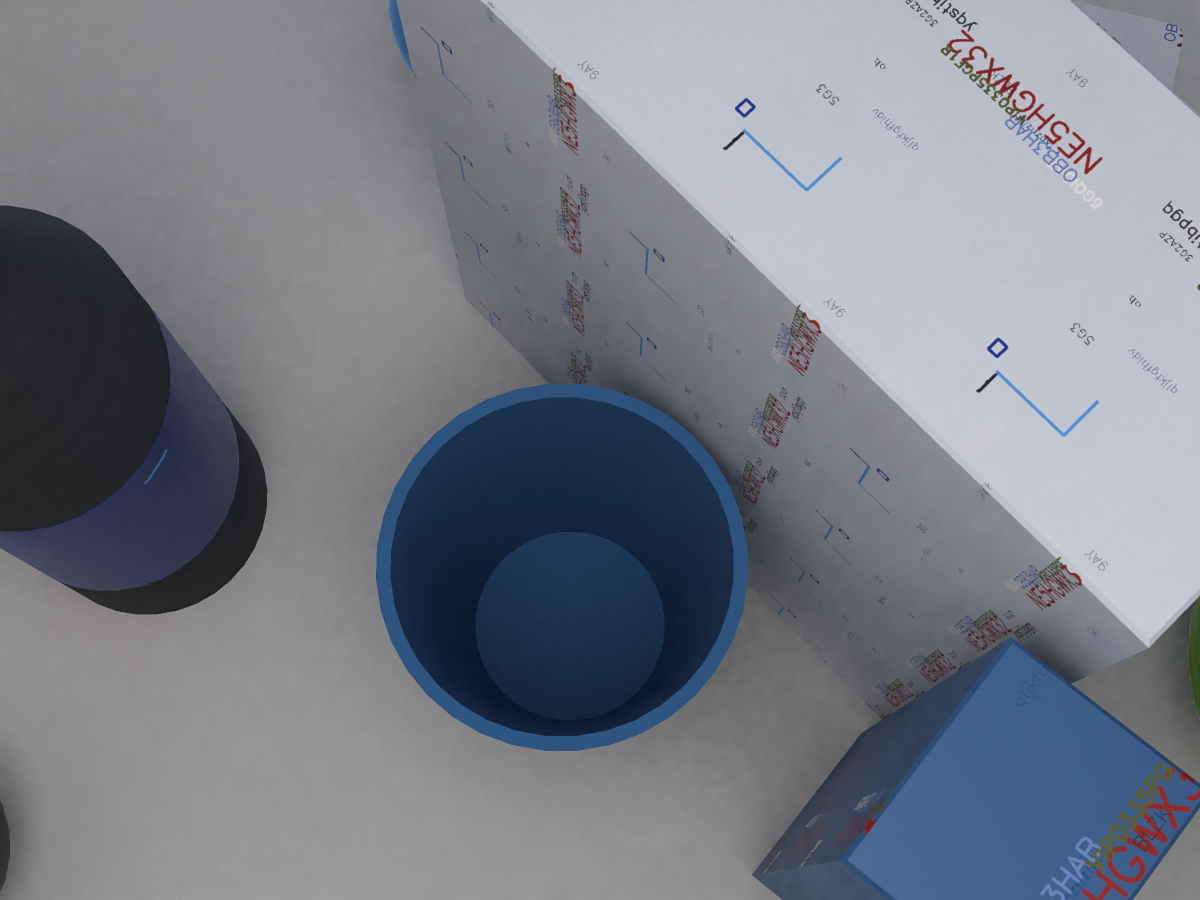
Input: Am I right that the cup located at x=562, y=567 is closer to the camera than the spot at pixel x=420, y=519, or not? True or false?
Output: False.
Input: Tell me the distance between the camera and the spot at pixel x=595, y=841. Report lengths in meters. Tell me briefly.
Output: Close to 0.48m.
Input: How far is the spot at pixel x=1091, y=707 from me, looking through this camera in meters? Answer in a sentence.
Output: It's roughly 0.30m from the lens.
